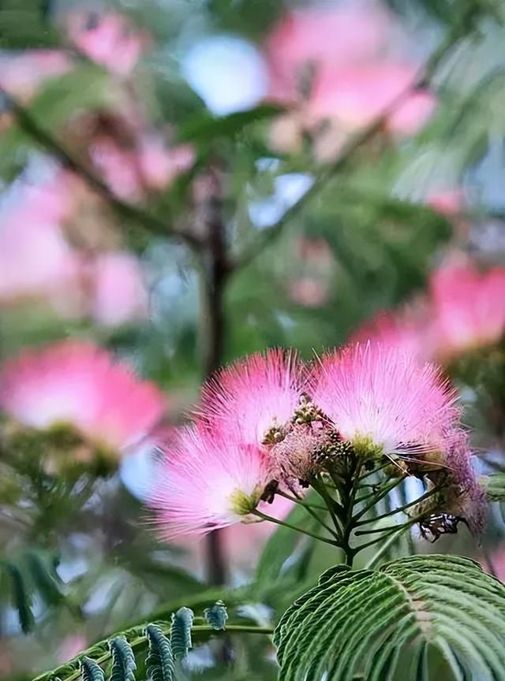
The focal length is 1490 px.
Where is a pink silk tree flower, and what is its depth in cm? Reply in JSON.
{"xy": [385, 401], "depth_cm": 46.3}
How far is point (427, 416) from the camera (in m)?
0.465
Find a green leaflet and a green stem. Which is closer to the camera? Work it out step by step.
Green leaflet: at (20, 597), depth: about 53.7 cm
Green stem: at (294, 528), depth: about 47.4 cm
Compare the depths: 47.4 < 53.7
Closer: green stem
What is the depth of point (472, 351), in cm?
64.0
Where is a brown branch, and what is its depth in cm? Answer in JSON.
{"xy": [211, 316], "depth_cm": 72.8}
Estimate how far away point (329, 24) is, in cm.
92.6
